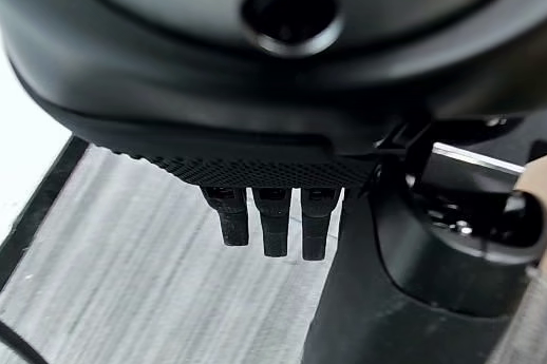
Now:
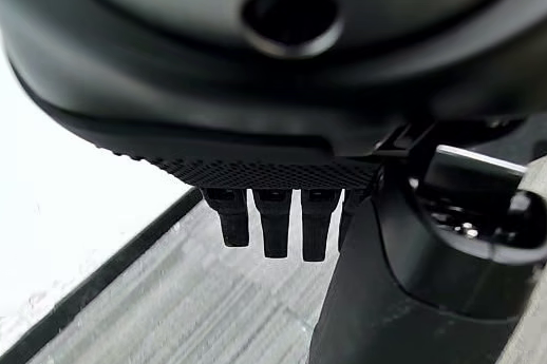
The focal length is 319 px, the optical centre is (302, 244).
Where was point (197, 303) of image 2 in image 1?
[146, 199]
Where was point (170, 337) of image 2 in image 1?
[130, 233]
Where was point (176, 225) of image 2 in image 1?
hidden
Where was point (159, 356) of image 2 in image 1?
[126, 250]
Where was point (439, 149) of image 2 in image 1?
on the gripper
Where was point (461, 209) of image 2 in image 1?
on the gripper
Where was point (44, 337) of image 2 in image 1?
[14, 256]
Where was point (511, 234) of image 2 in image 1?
on the gripper
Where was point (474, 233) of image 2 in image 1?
on the gripper
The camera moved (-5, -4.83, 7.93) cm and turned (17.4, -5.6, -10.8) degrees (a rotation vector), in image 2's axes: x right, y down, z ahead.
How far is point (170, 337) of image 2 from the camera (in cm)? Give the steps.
Match in image 1: (130, 233)
Lens distortion: small
Without the rotation = (130, 233) rotated by (-17.4, 5.6, 10.8) degrees = (161, 301)
Disparity in y = 301 - 337 = -36 px
Pixels from centre = 301 - 244 = 57 px
Depth = (focal length * move down - pixels from centre * move ahead) / disparity = (319 * (-4.83) - 57 * 7.93) / (-36) = (-1540.77 - 452.01) / (-36) = -1992.78 / (-36) = 55.4 cm
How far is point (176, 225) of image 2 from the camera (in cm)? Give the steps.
Match in image 1: hidden, so can't triangulate
Depth by eye ≈ 66.1 cm
